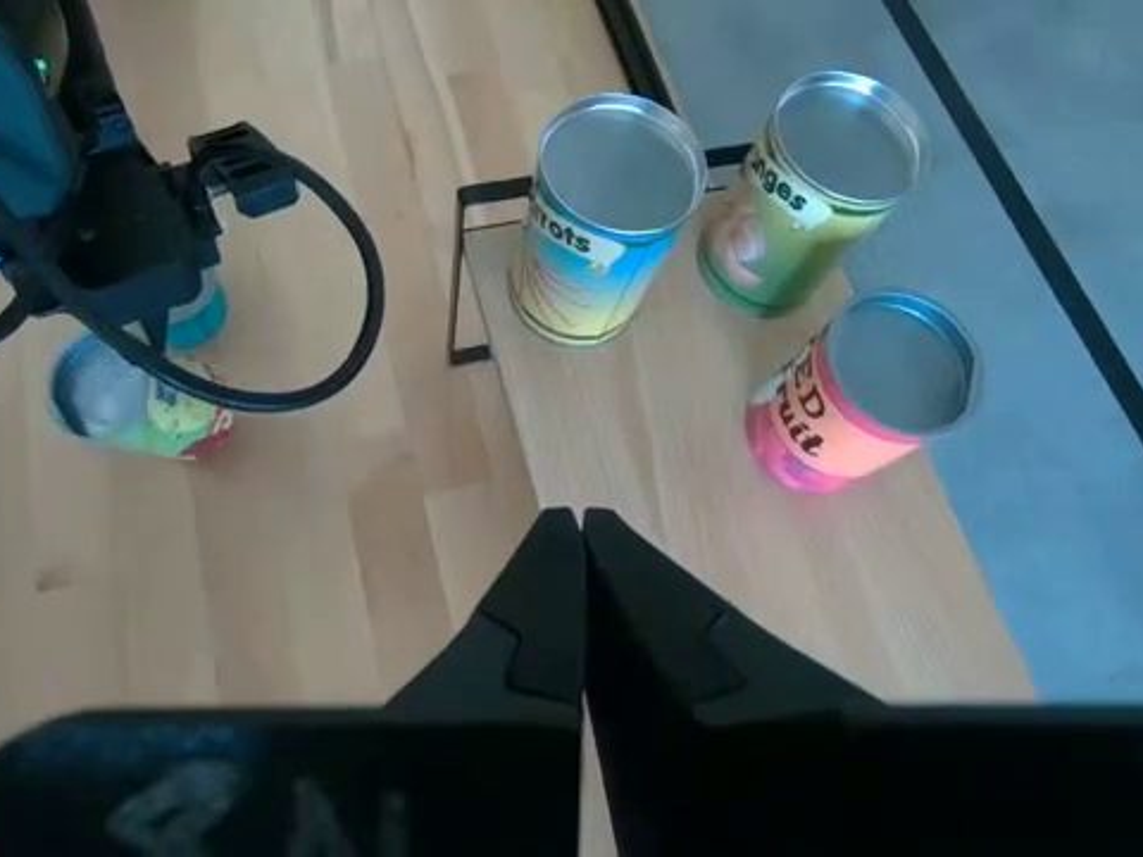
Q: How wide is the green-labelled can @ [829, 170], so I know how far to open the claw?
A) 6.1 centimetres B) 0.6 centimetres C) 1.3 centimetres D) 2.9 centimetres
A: A)
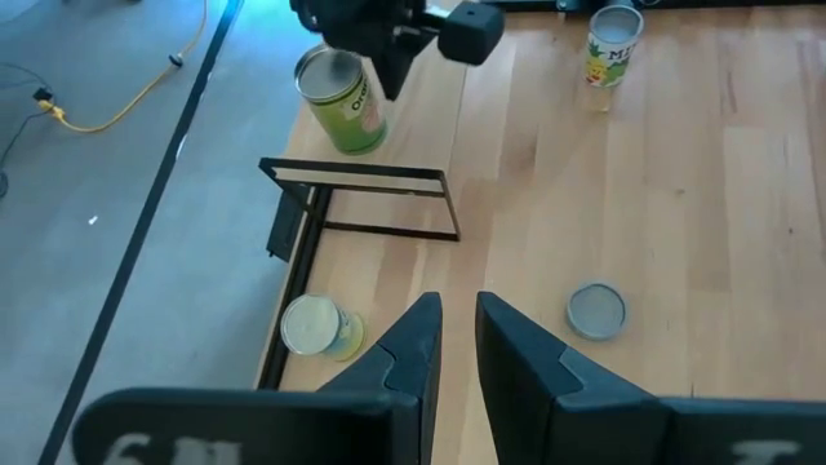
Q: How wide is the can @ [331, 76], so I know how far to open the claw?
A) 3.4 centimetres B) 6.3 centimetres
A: B)
